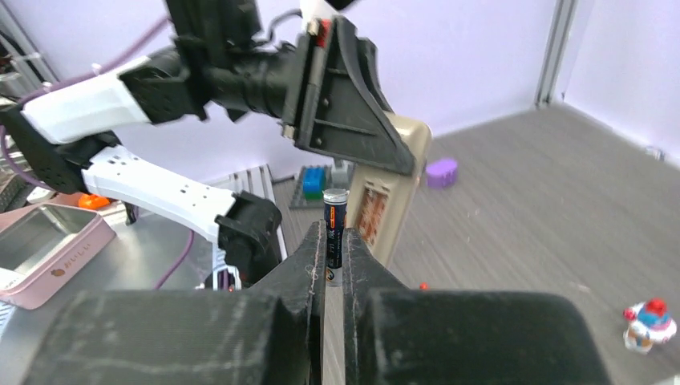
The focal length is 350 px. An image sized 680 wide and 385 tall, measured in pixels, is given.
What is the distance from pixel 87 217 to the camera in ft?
2.26

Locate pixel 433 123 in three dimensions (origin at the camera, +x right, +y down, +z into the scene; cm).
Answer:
(22.7, -17.5, 86.0)

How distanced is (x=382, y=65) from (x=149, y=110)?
1.701ft

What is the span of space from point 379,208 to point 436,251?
0.31 meters

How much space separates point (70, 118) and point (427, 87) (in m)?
0.67

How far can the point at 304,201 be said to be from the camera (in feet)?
2.22

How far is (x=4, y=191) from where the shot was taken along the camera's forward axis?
0.84 m

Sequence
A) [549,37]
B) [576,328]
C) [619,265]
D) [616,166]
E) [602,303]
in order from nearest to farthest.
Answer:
[576,328]
[602,303]
[619,265]
[616,166]
[549,37]

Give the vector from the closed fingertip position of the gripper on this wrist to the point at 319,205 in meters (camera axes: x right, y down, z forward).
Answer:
(-0.040, 0.006, 0.516)

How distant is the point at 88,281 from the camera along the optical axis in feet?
2.00

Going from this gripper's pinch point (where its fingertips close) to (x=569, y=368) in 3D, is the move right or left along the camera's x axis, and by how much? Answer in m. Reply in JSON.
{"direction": "right", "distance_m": 0.023}

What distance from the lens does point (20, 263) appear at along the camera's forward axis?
0.68 m

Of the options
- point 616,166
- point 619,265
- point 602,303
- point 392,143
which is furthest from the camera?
point 616,166

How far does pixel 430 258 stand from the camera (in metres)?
0.54

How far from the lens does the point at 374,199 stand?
0.28 m

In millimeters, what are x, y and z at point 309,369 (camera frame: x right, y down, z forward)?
(-6, 31, 62)

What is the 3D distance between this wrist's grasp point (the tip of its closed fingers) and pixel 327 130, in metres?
0.14

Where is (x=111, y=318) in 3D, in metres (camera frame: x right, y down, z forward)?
(-0.022, 0.012, 0.032)

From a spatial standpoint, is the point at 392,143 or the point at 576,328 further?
the point at 392,143

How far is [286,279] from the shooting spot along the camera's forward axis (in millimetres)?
86

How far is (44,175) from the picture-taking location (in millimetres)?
444

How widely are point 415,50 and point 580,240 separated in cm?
47.7

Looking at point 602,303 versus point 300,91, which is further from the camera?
point 602,303

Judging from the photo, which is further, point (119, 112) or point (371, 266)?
point (119, 112)

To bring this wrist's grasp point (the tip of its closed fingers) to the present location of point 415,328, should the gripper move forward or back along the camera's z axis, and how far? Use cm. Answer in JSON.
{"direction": "back", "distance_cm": 11.8}

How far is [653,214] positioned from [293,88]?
60.9 centimetres

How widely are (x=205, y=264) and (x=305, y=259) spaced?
0.56 meters
